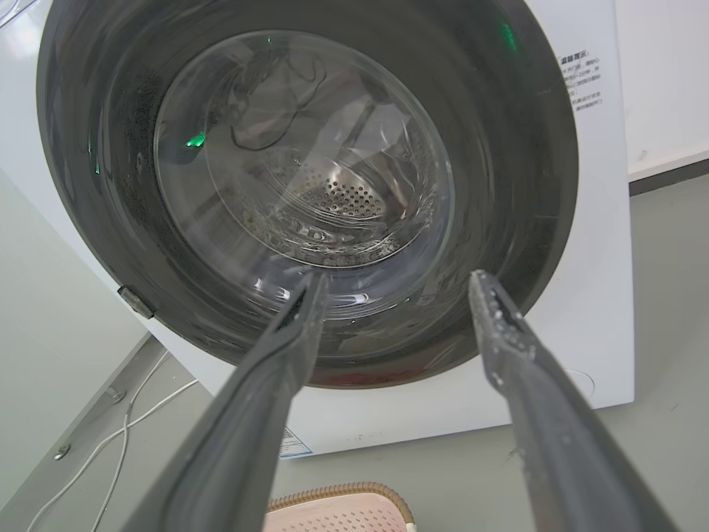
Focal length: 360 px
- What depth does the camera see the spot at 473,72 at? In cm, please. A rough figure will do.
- Its depth is about 25 cm.
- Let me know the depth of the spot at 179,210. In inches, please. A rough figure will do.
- About 16 in from the camera.
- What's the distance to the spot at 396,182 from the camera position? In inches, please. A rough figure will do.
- Roughly 15 in.
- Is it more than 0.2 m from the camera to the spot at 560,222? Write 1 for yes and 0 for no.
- 1
